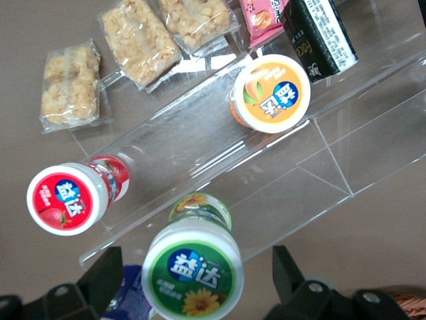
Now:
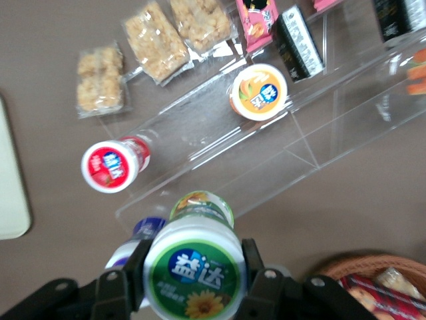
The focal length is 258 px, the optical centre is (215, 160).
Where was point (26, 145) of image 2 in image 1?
out of view
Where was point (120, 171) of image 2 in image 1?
[80, 206]
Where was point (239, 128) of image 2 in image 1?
[242, 143]
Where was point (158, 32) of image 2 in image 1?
[140, 26]
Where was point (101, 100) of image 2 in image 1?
[70, 110]
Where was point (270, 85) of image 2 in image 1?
[287, 83]
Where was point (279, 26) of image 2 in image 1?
[296, 5]
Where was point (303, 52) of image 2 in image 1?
[330, 39]
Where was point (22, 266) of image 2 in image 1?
out of view
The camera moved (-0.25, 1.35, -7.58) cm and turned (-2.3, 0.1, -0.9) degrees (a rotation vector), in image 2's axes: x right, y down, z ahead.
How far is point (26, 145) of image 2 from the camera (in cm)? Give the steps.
Match in image 1: out of view, so can't triangulate
Depth by eye ≈ 43.4 cm
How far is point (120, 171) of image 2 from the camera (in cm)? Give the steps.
Match in image 1: (80, 206)
Lens distortion: small
Without the rotation = (80, 206) rotated by (2.3, -0.1, 0.9) degrees = (80, 193)
Parallax in x = 80 − 120 = -40 px
Pixels from centre = 80 − 215 = -135 px
Depth = (focal length × move right − pixels from centre × move ahead) ÷ parallax = (258 × (-0.25) − (-135) × (-7.58)) ÷ (-40) = (-64.5 − 1023.3) ÷ (-40) = -1087.8 ÷ (-40) = 27.2 cm
